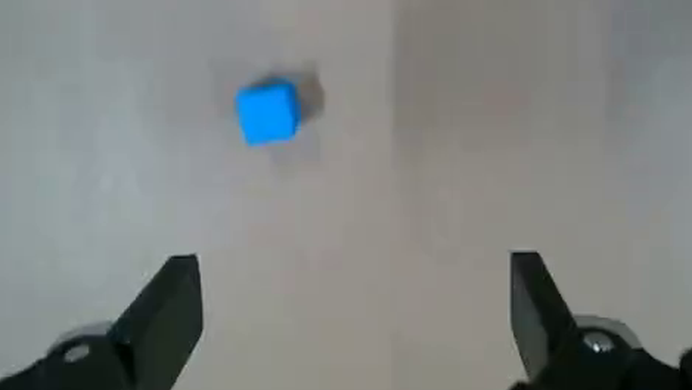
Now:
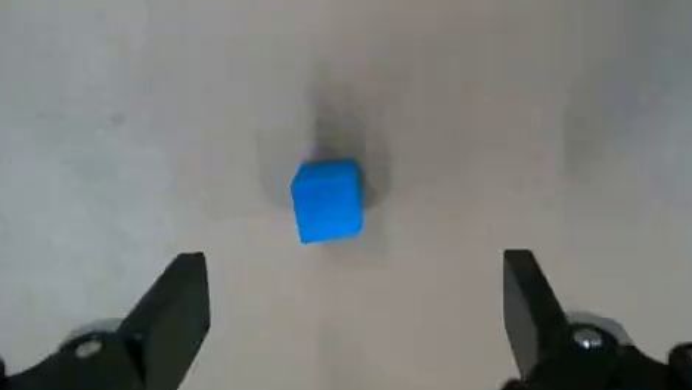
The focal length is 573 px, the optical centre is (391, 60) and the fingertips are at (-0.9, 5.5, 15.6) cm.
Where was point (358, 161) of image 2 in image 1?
[295, 84]
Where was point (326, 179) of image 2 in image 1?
[264, 99]
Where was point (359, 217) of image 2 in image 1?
[293, 127]
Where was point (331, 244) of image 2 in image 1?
[272, 145]
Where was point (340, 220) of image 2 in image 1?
[274, 123]
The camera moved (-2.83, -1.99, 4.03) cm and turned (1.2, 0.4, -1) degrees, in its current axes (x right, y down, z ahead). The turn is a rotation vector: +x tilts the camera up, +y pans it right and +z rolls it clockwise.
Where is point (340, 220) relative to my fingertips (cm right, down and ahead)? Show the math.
Same point in image 1: (274, 123)
Lens distortion: small
Without the rotation = (274, 123) rotated by (-1.2, -0.4, 1) degrees = (268, 133)
Disparity in y = 133 − 220 = -87 px
Pixels from centre = 133 − 60 = 73 px
Depth = (focal length × move down − pixels from centre × move ahead) ÷ disparity = (573 × (-1.99) − 73 × 4.03) ÷ (-87) = (-1140.27 − 294.19) ÷ (-87) = -1434.46 ÷ (-87) = 16.5 cm
Right of the camera = (x − centre x) × depth ÷ focal length = (340 − 391) × 16.5 ÷ 573 = -1.5 cm
Down from the camera = (y − centre y) × depth ÷ focal length = (220 − 60) × 16.5 ÷ 573 = 4.6 cm
From the fingertips = (right, down, depth) − fingertips = (-1.5, 4.6, 16.5) − (-0.9, 5.5, 15.6) = (-0.6, -0.9, 0.9) cm
Between the fingers? maybe
